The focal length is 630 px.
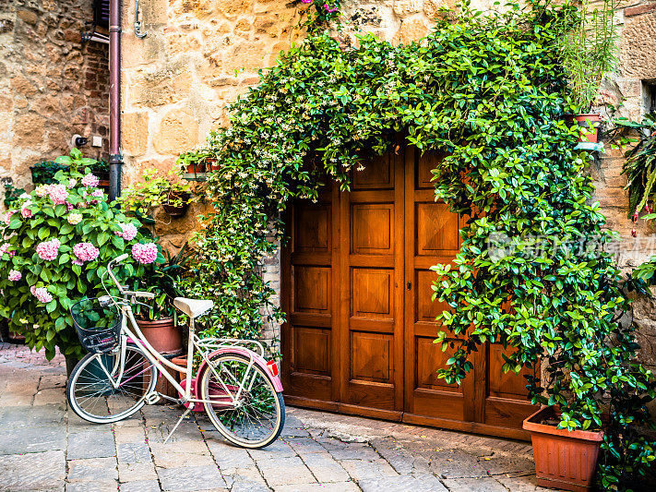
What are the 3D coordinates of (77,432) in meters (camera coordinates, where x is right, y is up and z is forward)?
(-1.67, -1.24, 4.18)

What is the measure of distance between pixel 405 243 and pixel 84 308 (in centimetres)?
231

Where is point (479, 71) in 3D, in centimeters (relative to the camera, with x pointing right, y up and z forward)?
(89, 103, 373)

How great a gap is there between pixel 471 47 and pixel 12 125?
226 inches

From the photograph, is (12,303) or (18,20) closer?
(12,303)

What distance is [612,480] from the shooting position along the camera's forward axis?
3.24 meters

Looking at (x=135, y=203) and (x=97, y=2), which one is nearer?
(x=135, y=203)

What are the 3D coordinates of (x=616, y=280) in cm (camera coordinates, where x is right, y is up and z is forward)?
(162, -19, 354)

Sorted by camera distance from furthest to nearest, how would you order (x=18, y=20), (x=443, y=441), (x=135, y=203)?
(x=18, y=20)
(x=135, y=203)
(x=443, y=441)

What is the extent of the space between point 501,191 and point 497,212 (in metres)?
0.26

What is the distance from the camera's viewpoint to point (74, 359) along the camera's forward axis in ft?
15.8

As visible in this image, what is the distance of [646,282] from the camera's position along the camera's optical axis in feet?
11.1

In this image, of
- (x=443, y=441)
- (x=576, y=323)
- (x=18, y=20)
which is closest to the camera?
(x=576, y=323)

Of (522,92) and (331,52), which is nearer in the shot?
(522,92)

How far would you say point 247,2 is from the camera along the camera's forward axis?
491 centimetres

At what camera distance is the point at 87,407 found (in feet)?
15.6

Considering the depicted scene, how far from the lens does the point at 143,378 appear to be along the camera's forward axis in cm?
479

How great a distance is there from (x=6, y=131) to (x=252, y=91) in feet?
13.6

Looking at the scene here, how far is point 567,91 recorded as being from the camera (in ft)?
12.2

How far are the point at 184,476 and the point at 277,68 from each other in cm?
275

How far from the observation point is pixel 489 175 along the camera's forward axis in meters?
3.49

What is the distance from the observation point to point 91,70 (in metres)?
8.01

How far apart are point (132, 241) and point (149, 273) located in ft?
1.06
